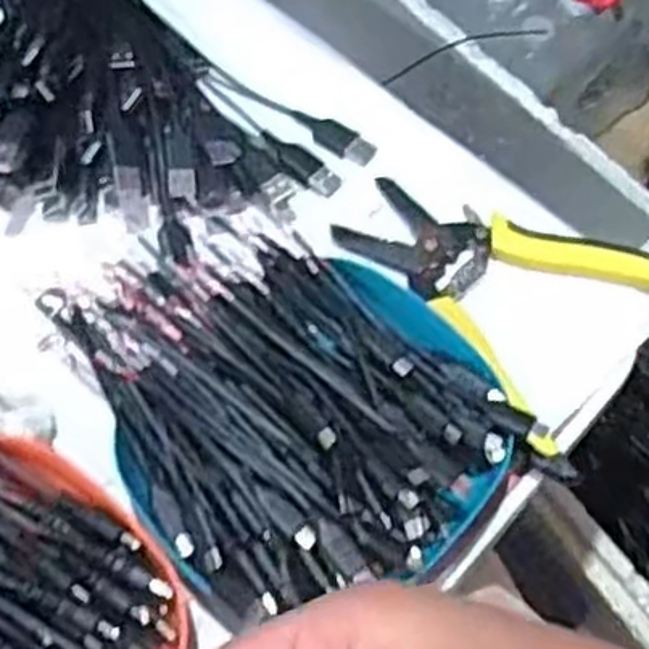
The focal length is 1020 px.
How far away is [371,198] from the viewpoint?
49.6 centimetres

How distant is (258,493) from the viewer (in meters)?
0.40

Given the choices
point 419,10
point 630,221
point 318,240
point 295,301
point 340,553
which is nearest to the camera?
point 340,553

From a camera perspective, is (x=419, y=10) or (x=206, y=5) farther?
(x=419, y=10)

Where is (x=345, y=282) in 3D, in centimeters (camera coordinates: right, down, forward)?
(0.9, -1.8, 44.2)

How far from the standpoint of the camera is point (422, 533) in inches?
15.54

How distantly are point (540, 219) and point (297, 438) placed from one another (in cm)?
16.9

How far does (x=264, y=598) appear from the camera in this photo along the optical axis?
384 millimetres

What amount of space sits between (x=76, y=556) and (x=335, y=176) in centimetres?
21.0

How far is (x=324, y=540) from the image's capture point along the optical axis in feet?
1.26

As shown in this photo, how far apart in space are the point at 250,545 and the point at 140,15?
28.7 centimetres

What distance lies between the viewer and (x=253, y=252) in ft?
1.48

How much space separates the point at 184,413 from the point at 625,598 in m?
0.36

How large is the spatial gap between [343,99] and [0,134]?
0.17 meters

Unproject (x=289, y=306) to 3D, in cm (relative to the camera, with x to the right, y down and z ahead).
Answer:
(-1.4, -0.8, 43.1)

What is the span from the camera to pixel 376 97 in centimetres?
53.1

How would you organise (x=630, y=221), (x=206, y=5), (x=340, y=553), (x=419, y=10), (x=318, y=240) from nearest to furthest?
1. (x=340, y=553)
2. (x=318, y=240)
3. (x=206, y=5)
4. (x=630, y=221)
5. (x=419, y=10)

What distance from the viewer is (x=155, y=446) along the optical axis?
1.342ft

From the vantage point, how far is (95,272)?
1.432 ft

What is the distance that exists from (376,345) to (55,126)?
19.1 centimetres

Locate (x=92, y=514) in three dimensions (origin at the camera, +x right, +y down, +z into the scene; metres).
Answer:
(-0.086, 0.070, 0.408)

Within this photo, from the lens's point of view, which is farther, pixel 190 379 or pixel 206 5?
pixel 206 5

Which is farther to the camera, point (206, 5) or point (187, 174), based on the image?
point (206, 5)
